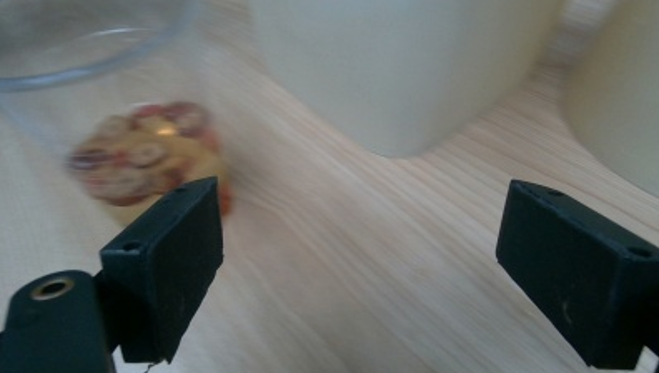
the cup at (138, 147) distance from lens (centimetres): 14.1
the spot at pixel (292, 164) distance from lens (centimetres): 18.9
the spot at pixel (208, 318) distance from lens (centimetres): 13.9
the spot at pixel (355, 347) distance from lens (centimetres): 13.1
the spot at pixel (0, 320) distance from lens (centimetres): 13.5
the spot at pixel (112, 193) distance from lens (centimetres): 12.9
